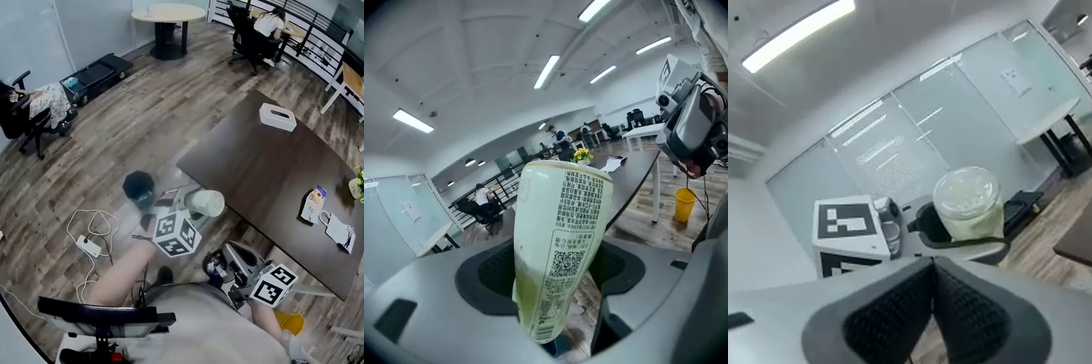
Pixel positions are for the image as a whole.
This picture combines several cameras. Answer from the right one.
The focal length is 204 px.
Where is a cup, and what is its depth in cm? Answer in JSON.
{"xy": [966, 202], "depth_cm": 18.3}
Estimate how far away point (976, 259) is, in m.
0.187
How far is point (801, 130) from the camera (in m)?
2.639
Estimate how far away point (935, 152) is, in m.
2.803
